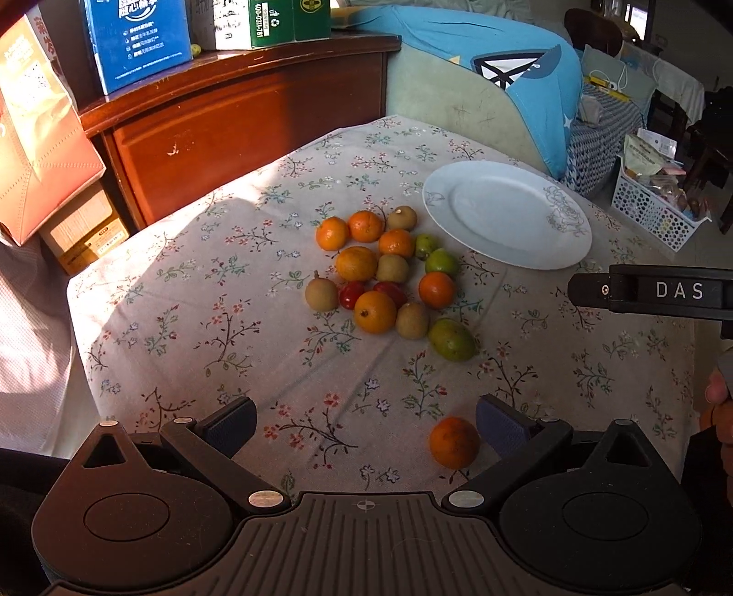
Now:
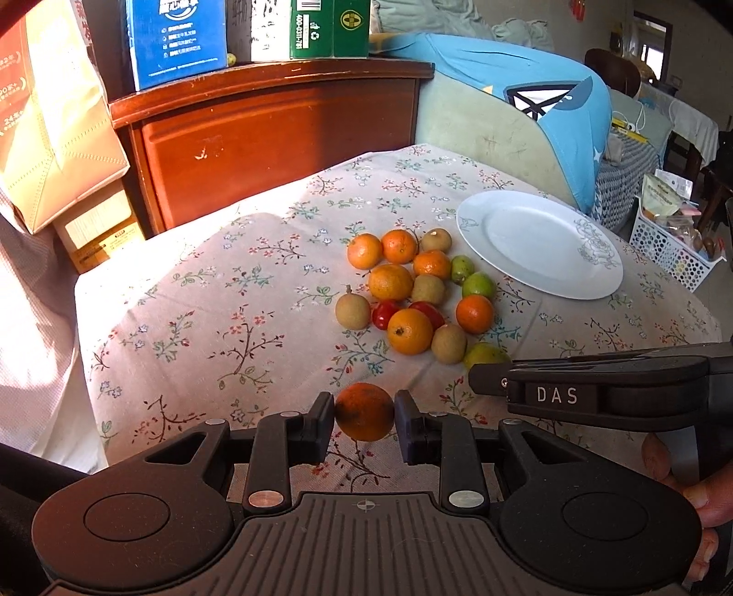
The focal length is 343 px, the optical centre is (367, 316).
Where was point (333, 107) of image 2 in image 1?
[300, 89]
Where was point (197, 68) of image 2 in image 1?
[162, 65]
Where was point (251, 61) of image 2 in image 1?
[216, 49]
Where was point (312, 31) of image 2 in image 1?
[272, 18]
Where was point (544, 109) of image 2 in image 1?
[512, 77]
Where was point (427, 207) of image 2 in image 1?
[395, 182]
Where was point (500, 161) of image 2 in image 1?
[470, 130]
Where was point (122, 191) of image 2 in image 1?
[101, 192]
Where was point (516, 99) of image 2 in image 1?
[484, 68]
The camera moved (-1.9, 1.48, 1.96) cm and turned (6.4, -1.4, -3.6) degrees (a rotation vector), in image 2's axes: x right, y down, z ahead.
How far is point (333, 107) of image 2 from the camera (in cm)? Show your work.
In image 1: (300, 89)
Lens distortion: too large to triangulate
Depth ≈ 41.8 cm
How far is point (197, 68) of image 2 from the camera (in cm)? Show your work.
In image 1: (162, 65)
Lens distortion: too large to triangulate
Depth ≈ 32.6 cm
